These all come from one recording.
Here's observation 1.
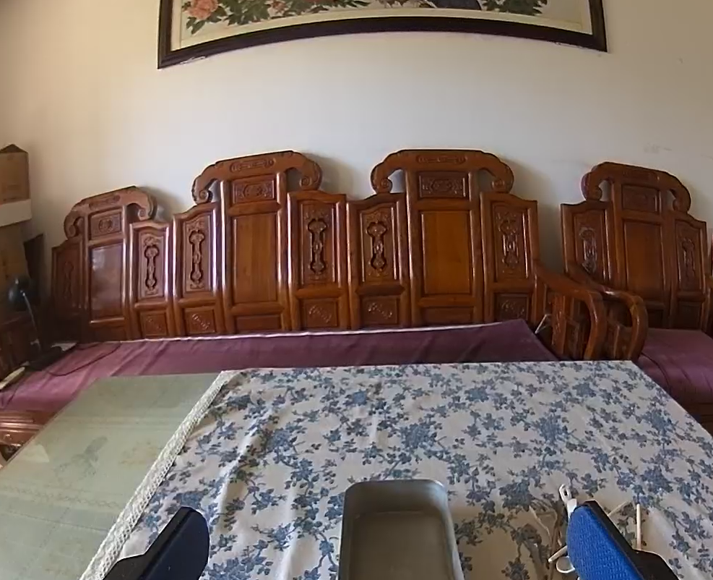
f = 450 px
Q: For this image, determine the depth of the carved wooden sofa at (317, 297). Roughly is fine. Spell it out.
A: one hundred sixty-five centimetres
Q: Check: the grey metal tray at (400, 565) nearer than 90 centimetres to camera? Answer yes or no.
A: yes
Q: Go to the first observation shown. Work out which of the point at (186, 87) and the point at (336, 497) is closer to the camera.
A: the point at (336, 497)
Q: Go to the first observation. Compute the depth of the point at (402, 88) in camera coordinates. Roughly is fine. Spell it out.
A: one hundred fifty-eight centimetres
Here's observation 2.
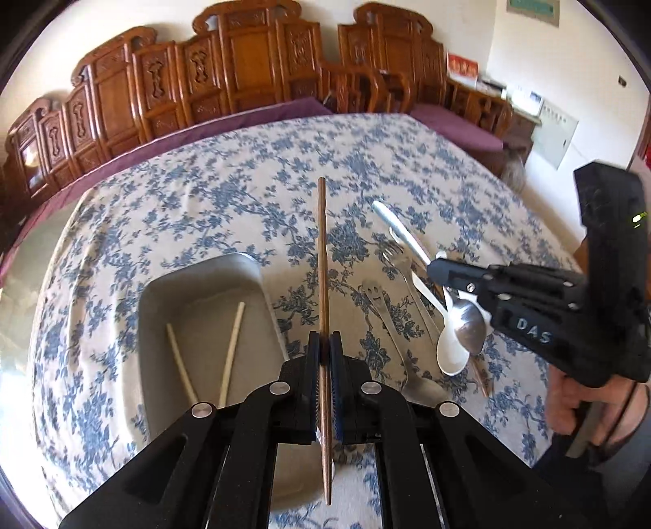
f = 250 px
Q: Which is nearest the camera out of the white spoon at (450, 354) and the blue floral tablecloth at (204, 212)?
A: the white spoon
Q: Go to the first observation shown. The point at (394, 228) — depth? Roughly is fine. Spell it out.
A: one hundred sixty-two centimetres
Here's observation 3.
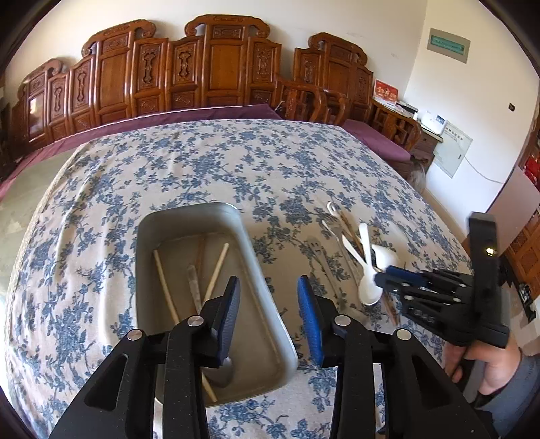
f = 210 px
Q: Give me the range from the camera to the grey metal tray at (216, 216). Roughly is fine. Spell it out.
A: twenty-six centimetres
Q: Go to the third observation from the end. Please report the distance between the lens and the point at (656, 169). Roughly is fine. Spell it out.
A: one hundred fifty-two centimetres
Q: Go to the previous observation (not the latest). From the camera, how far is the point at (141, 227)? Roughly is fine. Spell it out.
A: thirty-two centimetres
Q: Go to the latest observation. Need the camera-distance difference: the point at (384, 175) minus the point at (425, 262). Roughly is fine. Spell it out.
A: twenty centimetres
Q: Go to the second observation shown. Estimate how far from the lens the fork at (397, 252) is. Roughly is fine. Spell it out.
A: twenty-nine centimetres
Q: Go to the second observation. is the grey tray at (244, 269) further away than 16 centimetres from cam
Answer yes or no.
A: yes
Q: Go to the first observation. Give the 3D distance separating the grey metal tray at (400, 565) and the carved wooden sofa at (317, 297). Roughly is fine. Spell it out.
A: one hundred twenty-seven centimetres
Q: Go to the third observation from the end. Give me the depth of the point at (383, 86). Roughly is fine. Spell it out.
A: one hundred fifty-nine centimetres
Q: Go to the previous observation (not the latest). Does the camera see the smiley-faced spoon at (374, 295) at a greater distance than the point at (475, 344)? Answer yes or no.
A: yes
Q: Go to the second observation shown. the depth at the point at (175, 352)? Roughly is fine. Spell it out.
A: twenty centimetres
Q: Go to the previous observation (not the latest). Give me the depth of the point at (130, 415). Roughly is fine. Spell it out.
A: sixteen centimetres
